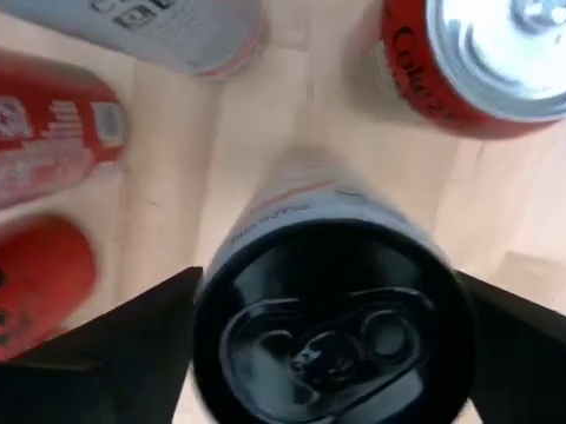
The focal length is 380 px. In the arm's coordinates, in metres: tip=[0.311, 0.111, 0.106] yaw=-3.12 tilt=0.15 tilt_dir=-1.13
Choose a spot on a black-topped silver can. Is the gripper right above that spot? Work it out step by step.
Black-topped silver can: at (330, 324)
Spot straight below the gripper: (320, 279)
Offset right in the image ~ 0.001 m
Offset up in the image ~ 0.005 m (measured in the arm's xy plane; from this camera angle, the point appears below the landing spot)
Image right, in the arm's axes = (cos(yaw), sin(yaw)) = (cos(-3.12), sin(-3.12)) = (-1.000, -0.022)
Image up, in the arm's axes = (-sin(yaw), cos(yaw)) = (0.022, -1.000)
Move = offset right * image right + offset up * image up = 0.001 * (-1.000, -0.022) + 0.005 * (0.022, -1.000) = (-0.001, -0.005) m
Goal = tip + move = (0.311, 0.111) + (-0.001, -0.005) = (0.310, 0.106) m
Length of the move = sqrt((-0.001)**2 + (-0.005)**2) = 0.005 m
Lined up (within 0.02 m)? 0.005 < 0.02, so yes
